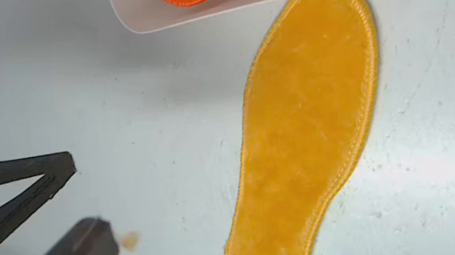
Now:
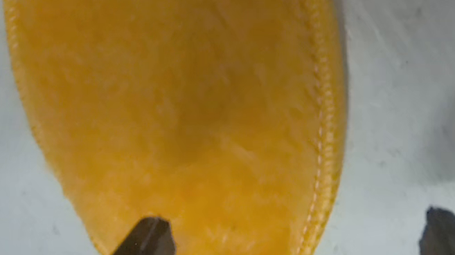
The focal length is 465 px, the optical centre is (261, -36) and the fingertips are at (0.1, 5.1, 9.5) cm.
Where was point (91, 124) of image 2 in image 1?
[258, 123]
